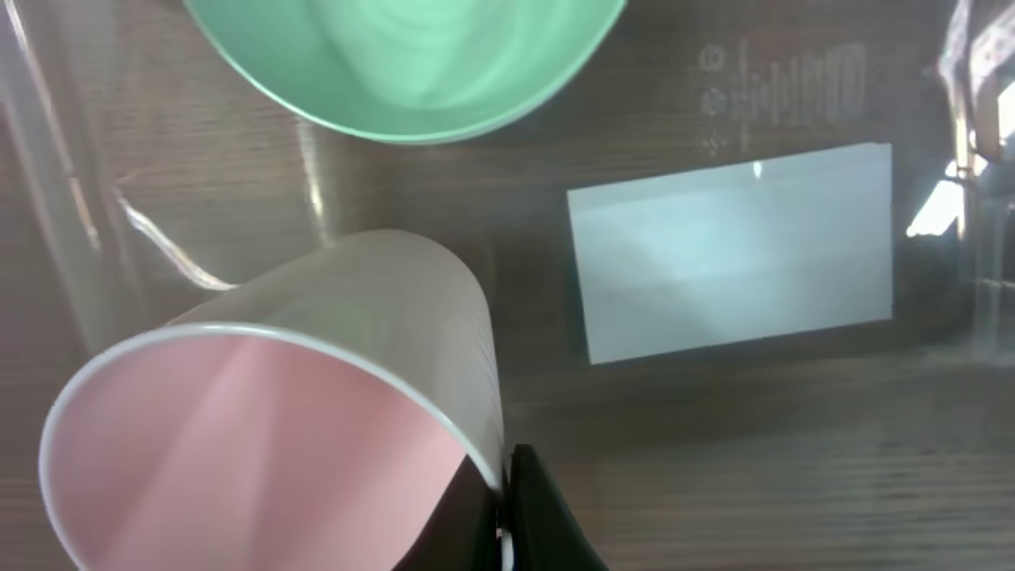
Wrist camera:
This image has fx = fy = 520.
Q1. How wide do my fingers need to spread to hold the white label? Reply in plain English.
A1. Maybe 2.8 inches.

Q2. What's the overall length of the white label? Reply in plain English.
A2. I'd say 4.9 inches.

Q3. Which is further into the scene, the green bowl or the white label? Reply in plain English.
A3. That would be the white label.

